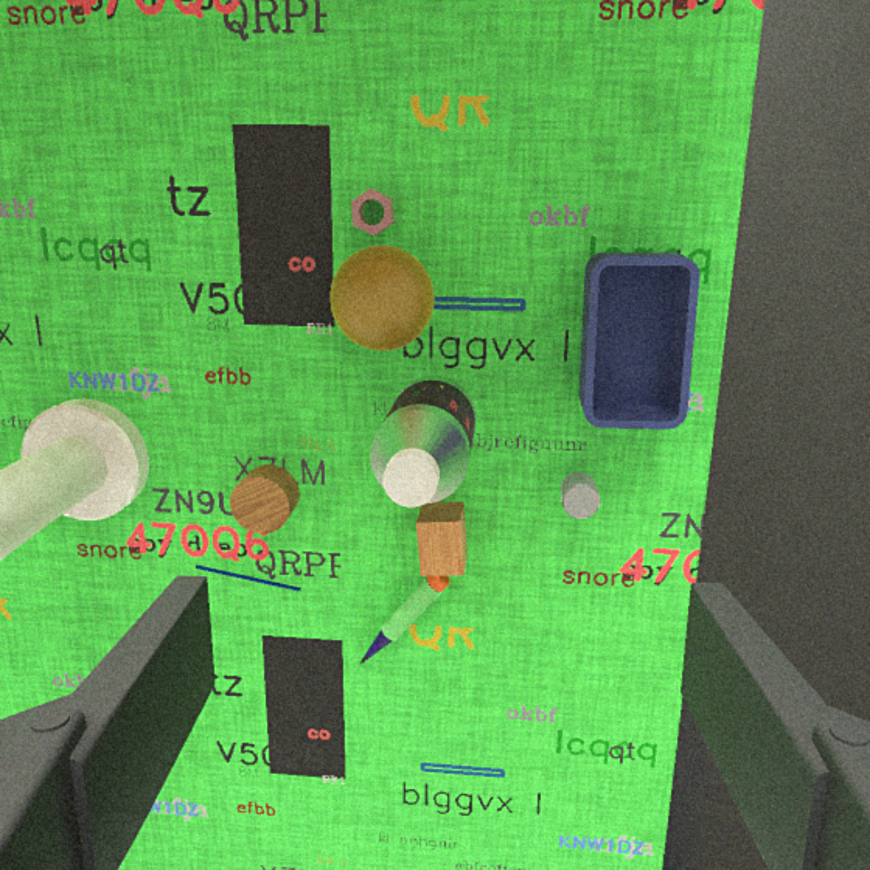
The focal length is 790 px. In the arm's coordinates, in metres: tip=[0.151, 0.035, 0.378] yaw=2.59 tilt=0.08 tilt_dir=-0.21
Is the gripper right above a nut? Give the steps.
Nut: at (359, 212)
Spot straight below the gripper: (496, 322)
Gap right in the picture ≈ -0.090 m
Gap up in the picture ≈ 0.072 m
Picture right, in the arm's axes = (cos(yaw), sin(yaw)) = (cos(2.59), sin(2.59)) = (-0.852, 0.524)
Picture up, in the arm's axes = (-sin(yaw), cos(yaw)) = (-0.524, -0.852)
Move = gap right × picture right + gap up × picture up = -0.090 × (-0.852, 0.524) + 0.072 × (-0.524, -0.852) = (0.039, -0.109) m
Goal = tip + move = (0.151, 0.035) + (0.039, -0.109) = (0.190, -0.074) m
Length of the move = √(0.039² + (-0.109)²) = 0.116 m
Lined up (within 0.02 m)? 0.116 ≥ 0.02, so no
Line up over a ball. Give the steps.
Ball: at (381, 297)
Spot straight below the gripper: (496, 322)
Gap right in the picture ≈ -0.069 m
Gap up in the picture ≈ 0.024 m
Picture right, in the arm's axes = (cos(yaw), sin(yaw)) = (cos(2.59), sin(2.59)) = (-0.852, 0.524)
Picture up, in the arm's axes = (-sin(yaw), cos(yaw)) = (-0.524, -0.852)
Move = gap right × picture right + gap up × picture up = -0.069 × (-0.852, 0.524) + 0.024 × (-0.524, -0.852) = (0.046, -0.057) m
Goal = tip + move = (0.151, 0.035) + (0.046, -0.057) = (0.197, -0.022) m
Length of the move = √(0.046² + (-0.057)²) = 0.073 m
Lined up before moving (within 0.02 m)? 0.073 ≥ 0.02, so no
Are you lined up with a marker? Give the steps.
Marker: at (407, 612)
Spot straight below the gripper: (496, 322)
Gap right in the picture ≈ -0.061 m
Gap up in the picture ≈ -0.216 m
Picture right, in the arm's axes = (cos(yaw), sin(yaw)) = (cos(2.59), sin(2.59)) = (-0.852, 0.524)
Picture up, in the arm's axes = (-sin(yaw), cos(yaw)) = (-0.524, -0.852)
Move = gap right × picture right + gap up × picture up = -0.061 × (-0.852, 0.524) + (-0.216) × (-0.524, -0.852) = (0.165, 0.152) m
Goal = tip + move = (0.151, 0.035) + (0.165, 0.152) = (0.316, 0.187) m
Length of the move = √(0.165² + 0.152²) = 0.224 m
Lined up (within 0.02 m)? 0.224 ≥ 0.02, so no
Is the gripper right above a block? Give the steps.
Block: at (441, 538)
Spot straight below the gripper: (496, 322)
Gap right in the picture ≈ -0.034 m
Gap up in the picture ≈ -0.145 m
Picture right, in the arm's axes = (cos(yaw), sin(yaw)) = (cos(2.59), sin(2.59)) = (-0.852, 0.524)
Picture up, in the arm's axes = (-sin(yaw), cos(yaw)) = (-0.524, -0.852)
Move = gap right × picture right + gap up × picture up = -0.034 × (-0.852, 0.524) + (-0.145) × (-0.524, -0.852) = (0.105, 0.106) m
Goal = tip + move = (0.151, 0.035) + (0.105, 0.106) = (0.256, 0.141) m
Length of the move = √(0.105² + 0.106²) = 0.149 m
Lined up (within 0.02 m)? 0.149 ≥ 0.02, so no
